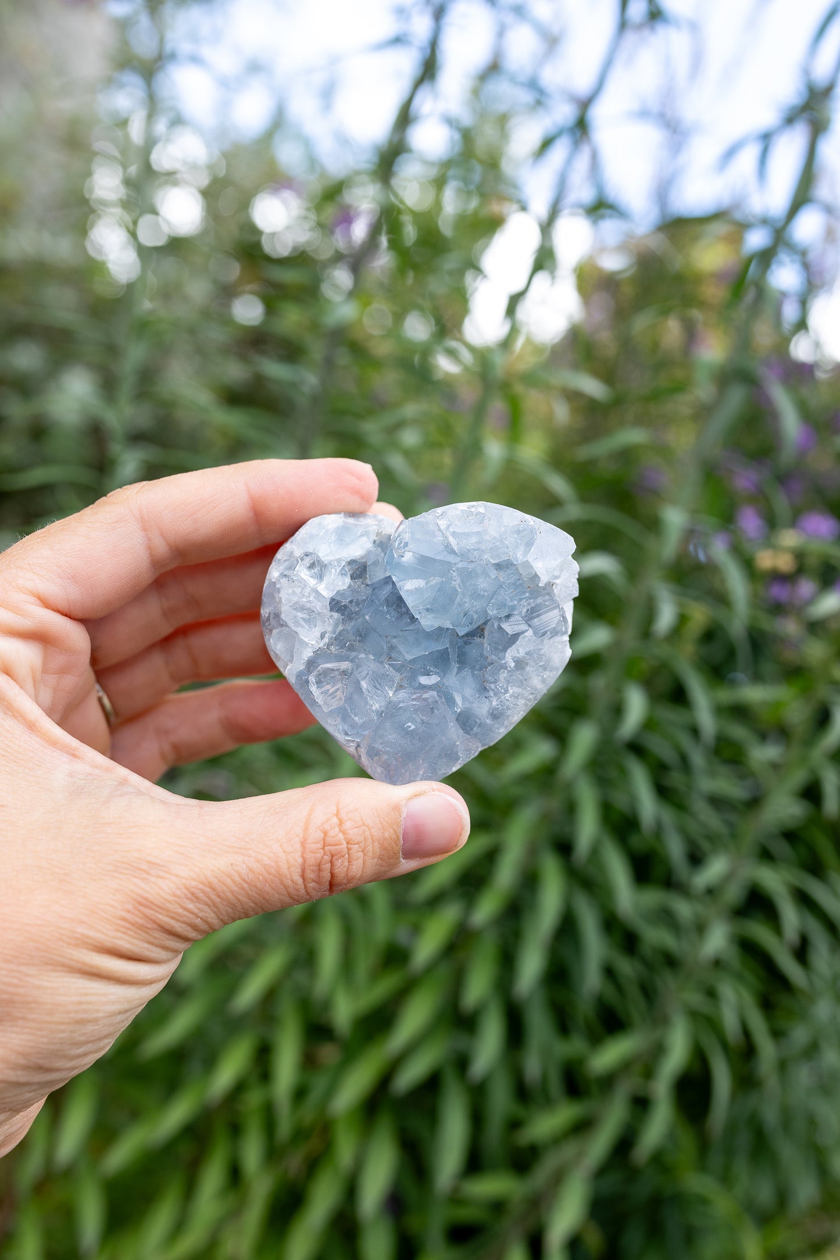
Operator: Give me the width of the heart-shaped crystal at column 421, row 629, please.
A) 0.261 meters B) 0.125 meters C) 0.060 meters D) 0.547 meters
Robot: C
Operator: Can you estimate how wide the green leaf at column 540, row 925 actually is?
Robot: 0.012 meters
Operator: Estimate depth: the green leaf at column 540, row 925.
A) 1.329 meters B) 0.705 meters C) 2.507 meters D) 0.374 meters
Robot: D
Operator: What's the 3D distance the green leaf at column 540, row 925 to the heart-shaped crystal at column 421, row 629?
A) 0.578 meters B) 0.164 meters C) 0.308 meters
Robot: B
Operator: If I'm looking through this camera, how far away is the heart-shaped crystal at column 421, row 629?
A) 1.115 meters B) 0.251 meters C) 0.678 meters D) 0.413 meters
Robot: B
